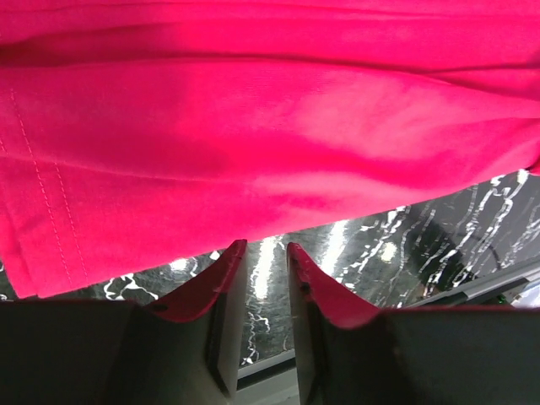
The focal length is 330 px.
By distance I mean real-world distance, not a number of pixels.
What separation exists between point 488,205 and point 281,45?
300 millimetres

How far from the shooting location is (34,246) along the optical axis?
138mm

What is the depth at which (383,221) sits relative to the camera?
267mm

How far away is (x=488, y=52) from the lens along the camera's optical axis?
201mm

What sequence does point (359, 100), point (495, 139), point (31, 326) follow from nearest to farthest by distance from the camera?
point (31, 326)
point (359, 100)
point (495, 139)

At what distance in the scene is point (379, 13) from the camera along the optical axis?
0.15m

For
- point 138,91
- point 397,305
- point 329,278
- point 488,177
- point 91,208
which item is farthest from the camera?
point 397,305

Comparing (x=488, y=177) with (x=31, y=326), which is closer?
(x=31, y=326)

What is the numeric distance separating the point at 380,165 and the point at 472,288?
0.37 meters

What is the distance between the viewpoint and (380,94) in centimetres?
17.7

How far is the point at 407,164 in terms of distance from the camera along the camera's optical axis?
225 mm

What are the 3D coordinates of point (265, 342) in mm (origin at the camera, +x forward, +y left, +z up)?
(297, 5, -125)

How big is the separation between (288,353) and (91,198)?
10.31 inches

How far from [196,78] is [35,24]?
0.175 feet

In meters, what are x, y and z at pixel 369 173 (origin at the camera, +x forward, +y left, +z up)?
(0.206, -0.062, 0.020)

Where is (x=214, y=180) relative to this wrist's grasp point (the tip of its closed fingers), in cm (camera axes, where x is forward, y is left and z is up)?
(1.1, 2.6, 3.2)

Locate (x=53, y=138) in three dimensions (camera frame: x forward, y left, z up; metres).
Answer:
(0.119, 0.080, 0.024)

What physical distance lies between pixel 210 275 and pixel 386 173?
154 mm

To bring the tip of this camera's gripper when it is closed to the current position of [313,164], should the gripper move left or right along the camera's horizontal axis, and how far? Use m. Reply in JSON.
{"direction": "right", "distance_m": 0.025}

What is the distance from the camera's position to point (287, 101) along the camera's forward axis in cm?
15.5

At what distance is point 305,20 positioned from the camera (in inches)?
5.55

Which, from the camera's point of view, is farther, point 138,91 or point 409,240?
point 409,240

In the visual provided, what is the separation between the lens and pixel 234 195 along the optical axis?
0.18 metres

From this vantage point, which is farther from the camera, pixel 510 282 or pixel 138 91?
pixel 510 282

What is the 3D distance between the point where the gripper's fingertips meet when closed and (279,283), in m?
0.11

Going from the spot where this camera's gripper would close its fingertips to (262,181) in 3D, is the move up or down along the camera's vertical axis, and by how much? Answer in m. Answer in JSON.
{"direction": "up", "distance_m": 0.032}

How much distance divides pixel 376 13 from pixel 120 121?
4.97 inches
